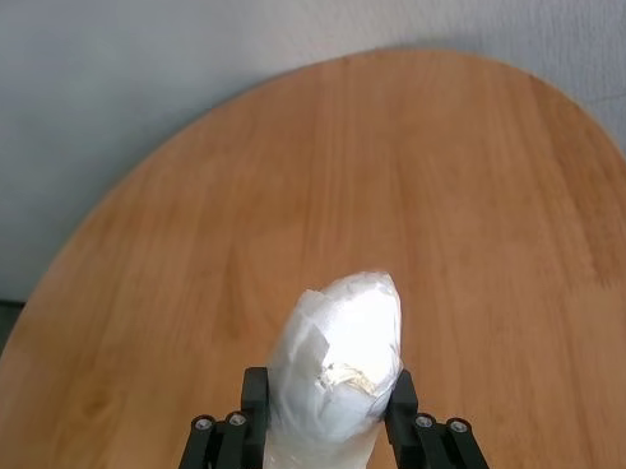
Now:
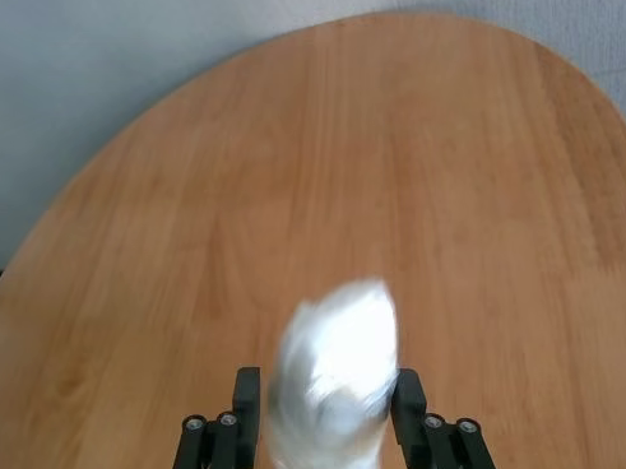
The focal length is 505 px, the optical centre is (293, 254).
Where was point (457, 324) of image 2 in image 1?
[464, 339]
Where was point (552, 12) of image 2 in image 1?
[545, 45]
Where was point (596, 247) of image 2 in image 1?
[592, 264]
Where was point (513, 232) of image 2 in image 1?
[514, 252]
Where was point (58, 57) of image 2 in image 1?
[77, 96]
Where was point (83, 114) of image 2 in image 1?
[100, 148]
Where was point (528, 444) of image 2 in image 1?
[535, 450]
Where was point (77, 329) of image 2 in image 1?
[100, 353]
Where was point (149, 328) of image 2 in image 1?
[171, 350]
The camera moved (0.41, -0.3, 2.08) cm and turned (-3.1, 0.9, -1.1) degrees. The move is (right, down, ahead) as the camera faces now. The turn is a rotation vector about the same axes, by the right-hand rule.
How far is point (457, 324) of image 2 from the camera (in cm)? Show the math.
Match in image 1: (464, 339)
Lens distortion: small
Corrected for the turn = (464, 339) rotated by (3.1, -0.9, 1.1) degrees = (453, 314)
Shift in y = 314 - 324 = -10 px
Pixels from centre = 314 - 254 = 60 px
Depth = (focal length × move down - pixels from centre × move ahead) / shift = (505 × (-0.3) - 60 × 2.08) / (-10) = (-151.5 - 124.8) / (-10) = -276.3 / (-10) = 27.6 cm
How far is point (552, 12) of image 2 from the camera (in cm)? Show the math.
Match in image 1: (545, 45)
Lens distortion: small
Corrected for the turn = (545, 45) rotated by (3.1, -0.9, 1.1) degrees = (545, 19)
Shift in x = 545 - 552 = -7 px, too small to triangulate
Estimated depth ≈ 44.8 cm
